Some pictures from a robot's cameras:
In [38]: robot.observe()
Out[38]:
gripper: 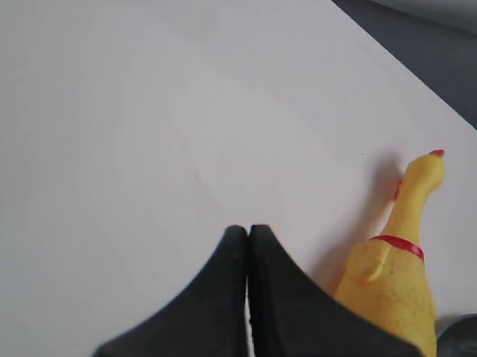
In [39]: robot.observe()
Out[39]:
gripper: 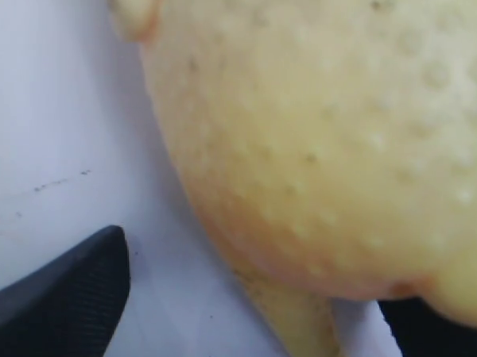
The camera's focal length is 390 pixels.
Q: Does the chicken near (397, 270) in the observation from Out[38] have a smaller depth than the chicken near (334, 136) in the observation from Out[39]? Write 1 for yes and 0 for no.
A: 0
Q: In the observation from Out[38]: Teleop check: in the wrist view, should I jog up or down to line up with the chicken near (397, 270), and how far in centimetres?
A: down: 12.9
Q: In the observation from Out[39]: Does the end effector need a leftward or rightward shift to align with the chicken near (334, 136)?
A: right
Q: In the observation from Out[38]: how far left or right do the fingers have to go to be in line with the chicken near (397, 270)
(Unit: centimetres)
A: right: 12.8
